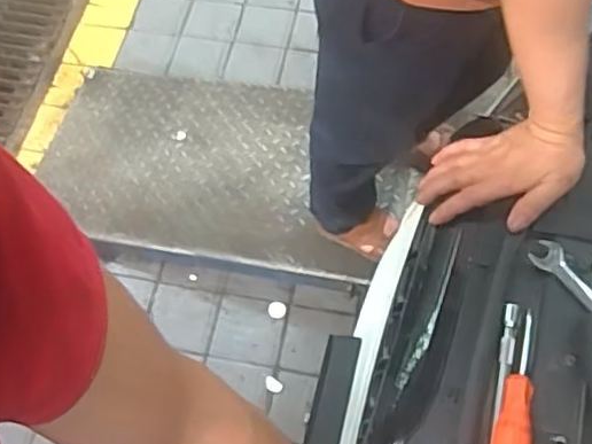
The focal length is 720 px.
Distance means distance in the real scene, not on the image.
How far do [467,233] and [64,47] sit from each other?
5.418 feet

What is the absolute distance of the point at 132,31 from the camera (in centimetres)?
206.4

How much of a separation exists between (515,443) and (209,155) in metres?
1.254

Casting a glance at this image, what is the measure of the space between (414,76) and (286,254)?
0.685 metres

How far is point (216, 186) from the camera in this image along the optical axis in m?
1.684

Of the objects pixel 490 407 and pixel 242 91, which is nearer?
pixel 490 407

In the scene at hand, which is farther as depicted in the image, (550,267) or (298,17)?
(298,17)

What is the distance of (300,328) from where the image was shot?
63.64 inches

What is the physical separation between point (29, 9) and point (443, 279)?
190.5 centimetres

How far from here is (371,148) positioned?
44.79 inches

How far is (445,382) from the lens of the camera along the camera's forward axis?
67.4cm

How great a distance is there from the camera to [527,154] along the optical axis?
0.731m

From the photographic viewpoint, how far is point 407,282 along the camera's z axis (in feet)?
2.568

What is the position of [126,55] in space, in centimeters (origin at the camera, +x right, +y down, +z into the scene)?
(-48.7, -47.8, 206.2)

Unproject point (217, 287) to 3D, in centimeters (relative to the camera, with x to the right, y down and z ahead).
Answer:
(-18.2, 15.0, 166.3)

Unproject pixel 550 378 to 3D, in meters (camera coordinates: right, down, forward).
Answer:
(0.223, 0.137, 0.645)

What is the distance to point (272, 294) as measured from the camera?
1643mm

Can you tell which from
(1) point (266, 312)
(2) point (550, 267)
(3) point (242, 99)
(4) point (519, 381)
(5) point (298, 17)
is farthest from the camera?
(5) point (298, 17)

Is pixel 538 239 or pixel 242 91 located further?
pixel 242 91

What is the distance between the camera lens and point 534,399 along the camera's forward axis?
0.636 m

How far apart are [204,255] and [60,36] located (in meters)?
0.937

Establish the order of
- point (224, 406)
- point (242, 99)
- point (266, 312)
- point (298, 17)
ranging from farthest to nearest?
point (298, 17), point (242, 99), point (266, 312), point (224, 406)

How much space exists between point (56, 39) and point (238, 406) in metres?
1.924
